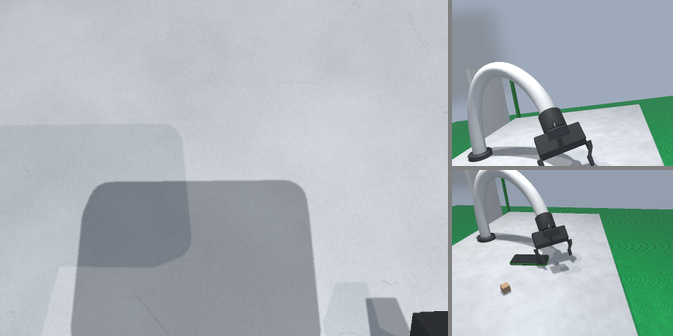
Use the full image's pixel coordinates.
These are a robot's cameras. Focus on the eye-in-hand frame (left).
**quick q: pixel (131, 30) under 400 mm from the cam?**
Yes

**quick q: pixel (250, 211) under 50 mm from the cam?**
No

**quick q: pixel (31, 100) under 110 mm from the cam?**
No

**quick q: pixel (183, 75) under 200 mm from the cam?**
Yes

**quick q: pixel (348, 191) under 70 mm from the cam?**
No

**quick q: pixel (401, 238) under 84 mm from the cam?**
No

